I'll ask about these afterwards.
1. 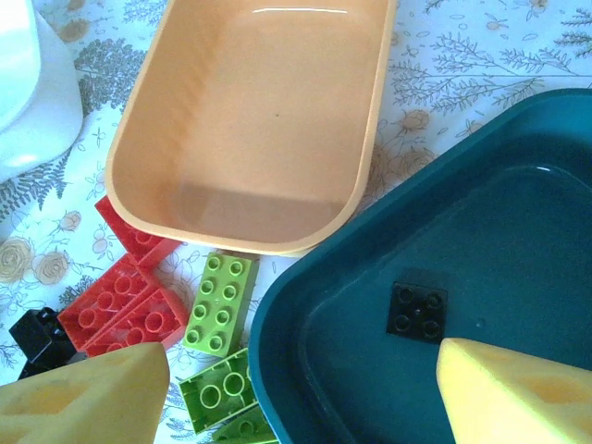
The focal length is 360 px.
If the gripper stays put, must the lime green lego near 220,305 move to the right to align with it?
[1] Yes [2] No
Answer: 1
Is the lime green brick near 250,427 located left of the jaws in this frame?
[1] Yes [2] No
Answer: 1
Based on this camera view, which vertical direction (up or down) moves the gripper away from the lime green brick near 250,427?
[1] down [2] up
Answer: 2
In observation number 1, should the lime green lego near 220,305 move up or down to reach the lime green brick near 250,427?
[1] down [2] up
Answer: 1
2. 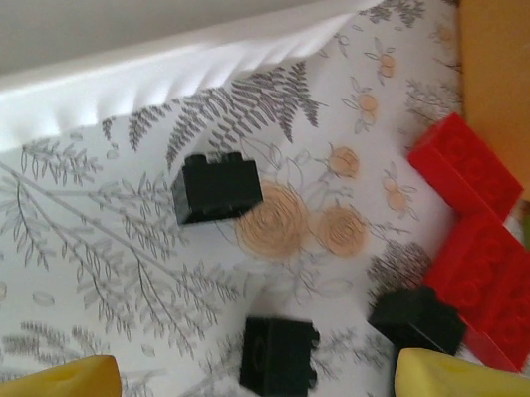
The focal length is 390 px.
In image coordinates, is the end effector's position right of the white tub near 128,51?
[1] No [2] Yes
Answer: 2
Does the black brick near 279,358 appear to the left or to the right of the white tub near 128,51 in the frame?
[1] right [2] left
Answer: 1
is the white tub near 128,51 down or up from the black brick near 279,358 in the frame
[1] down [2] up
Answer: 2
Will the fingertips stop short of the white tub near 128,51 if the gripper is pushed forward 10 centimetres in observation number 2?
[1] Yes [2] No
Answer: 2
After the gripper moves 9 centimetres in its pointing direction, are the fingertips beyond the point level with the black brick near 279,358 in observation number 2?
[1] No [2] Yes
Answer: 2
